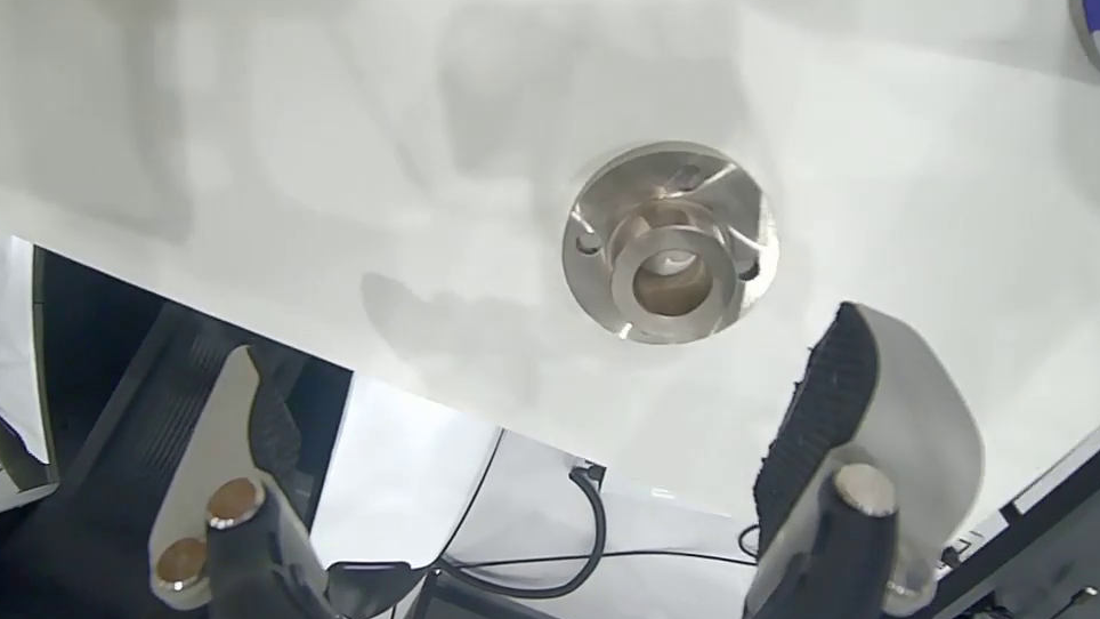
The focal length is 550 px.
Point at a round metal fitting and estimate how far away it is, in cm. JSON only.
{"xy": [669, 239], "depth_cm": 12.8}
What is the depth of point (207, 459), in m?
0.09
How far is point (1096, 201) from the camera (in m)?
0.13
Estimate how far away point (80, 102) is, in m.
0.15
